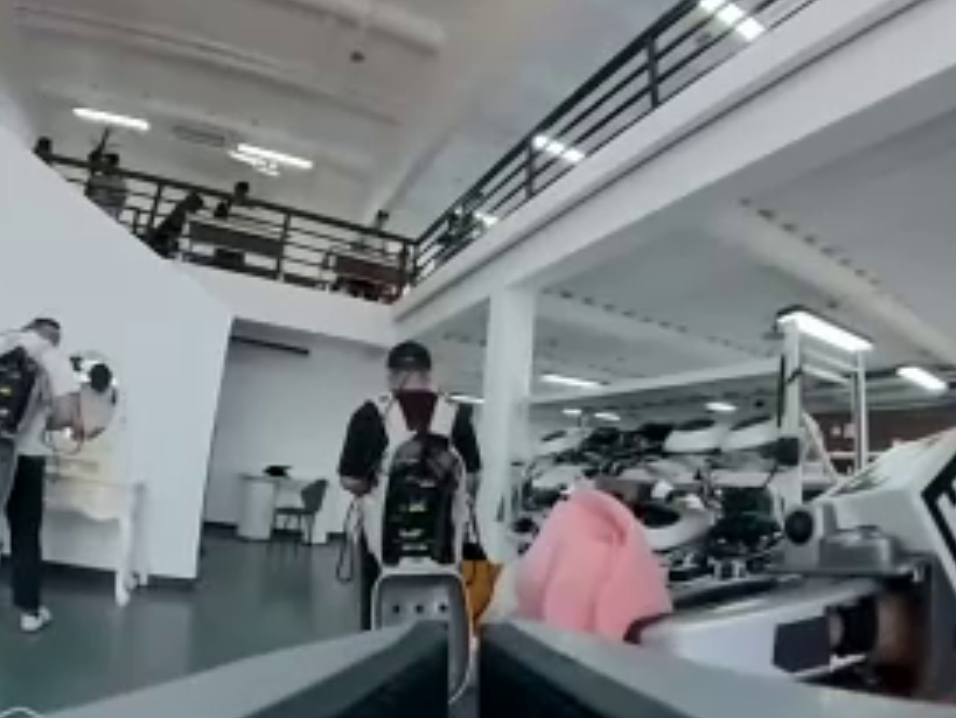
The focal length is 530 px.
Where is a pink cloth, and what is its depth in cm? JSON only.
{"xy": [590, 576], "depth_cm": 20.3}
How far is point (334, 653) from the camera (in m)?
0.09
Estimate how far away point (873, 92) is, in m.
1.44
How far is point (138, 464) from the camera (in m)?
3.21
